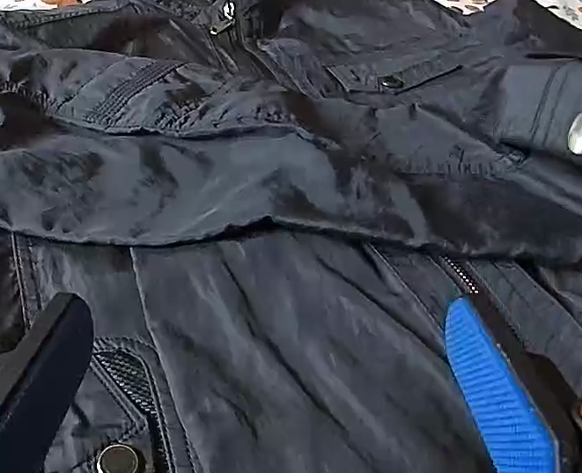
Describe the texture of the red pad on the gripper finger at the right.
The pad on the right finger is blue rather than red, and its surface is ridged.
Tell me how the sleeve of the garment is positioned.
The sleeve is folded over, lying across the front of the garment.
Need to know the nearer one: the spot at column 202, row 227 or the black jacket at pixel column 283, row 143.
the spot at column 202, row 227
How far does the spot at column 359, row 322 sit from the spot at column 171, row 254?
about 3.4 in
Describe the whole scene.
A dark, slightly shiny jacket with zips, stitching and round snaps fills most of the view, with a sleeve lying across its front. Small parts of a pale, patterned surface show at the top edge. Two gripper fingers reach in from the lower left and lower right, the right one with a blue ridged pad.
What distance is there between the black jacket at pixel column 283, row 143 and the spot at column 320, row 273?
about 3.6 in
